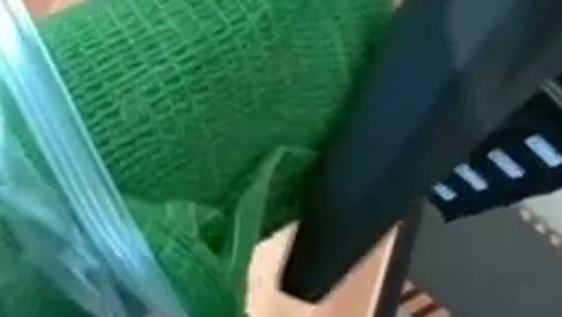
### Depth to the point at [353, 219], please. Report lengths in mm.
107 mm

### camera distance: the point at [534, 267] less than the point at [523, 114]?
No

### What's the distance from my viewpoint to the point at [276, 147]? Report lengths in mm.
104 mm

